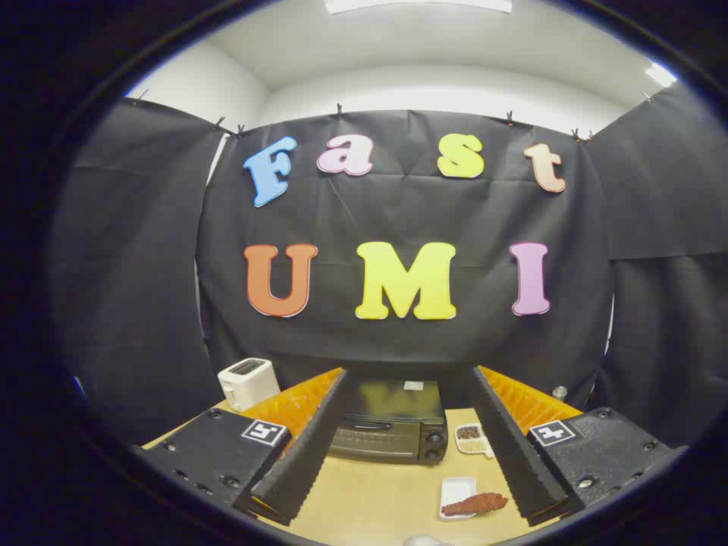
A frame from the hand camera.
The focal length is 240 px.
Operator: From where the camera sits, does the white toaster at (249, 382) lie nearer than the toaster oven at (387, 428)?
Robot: no
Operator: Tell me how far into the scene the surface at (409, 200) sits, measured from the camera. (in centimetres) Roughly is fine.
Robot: About 86 centimetres.
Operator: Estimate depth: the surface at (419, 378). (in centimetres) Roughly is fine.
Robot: Looks like 76 centimetres.
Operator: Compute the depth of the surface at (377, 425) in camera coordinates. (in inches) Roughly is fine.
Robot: 16 inches.
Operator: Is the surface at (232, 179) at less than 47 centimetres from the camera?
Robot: no
